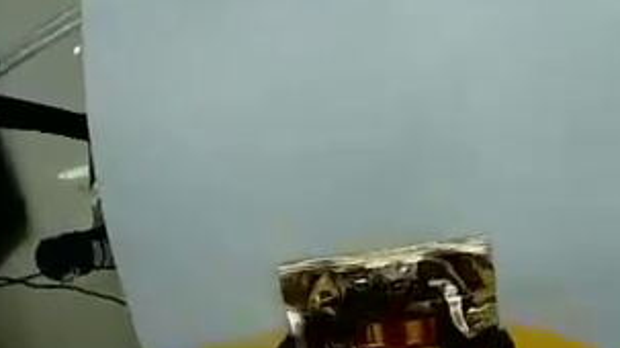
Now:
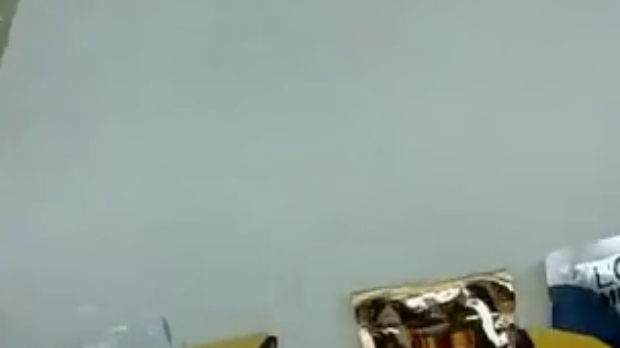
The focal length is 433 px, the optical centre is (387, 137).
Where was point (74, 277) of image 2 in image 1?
out of view
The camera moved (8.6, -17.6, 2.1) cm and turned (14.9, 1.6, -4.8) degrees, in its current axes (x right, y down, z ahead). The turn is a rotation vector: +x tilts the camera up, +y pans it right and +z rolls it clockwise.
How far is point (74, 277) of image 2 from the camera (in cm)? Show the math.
Same point in image 1: out of view, so can't triangulate
Estimated depth ≈ 14.9 cm
